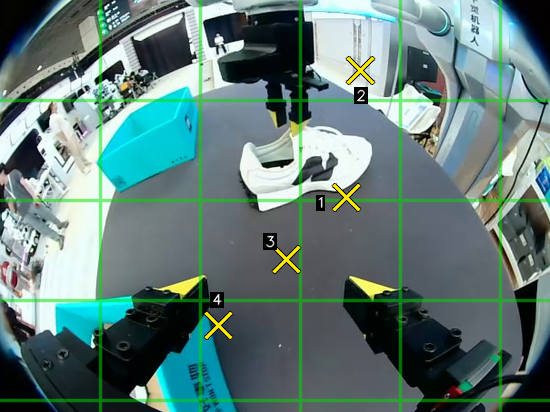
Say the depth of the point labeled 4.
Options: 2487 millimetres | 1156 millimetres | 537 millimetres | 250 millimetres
250 millimetres
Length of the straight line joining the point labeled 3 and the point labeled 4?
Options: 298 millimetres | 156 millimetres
156 millimetres
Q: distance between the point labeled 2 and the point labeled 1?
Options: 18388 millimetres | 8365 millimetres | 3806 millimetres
3806 millimetres
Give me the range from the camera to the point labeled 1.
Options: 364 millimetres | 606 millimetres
364 millimetres
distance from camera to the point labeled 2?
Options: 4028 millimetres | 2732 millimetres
2732 millimetres
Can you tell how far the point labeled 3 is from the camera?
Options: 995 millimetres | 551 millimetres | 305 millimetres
305 millimetres
